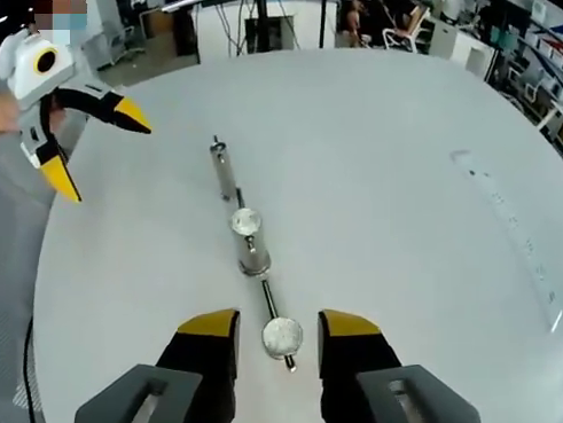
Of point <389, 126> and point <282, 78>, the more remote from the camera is point <282, 78>.
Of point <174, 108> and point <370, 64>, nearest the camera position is point <174, 108>.
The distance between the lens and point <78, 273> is 179 millimetres.
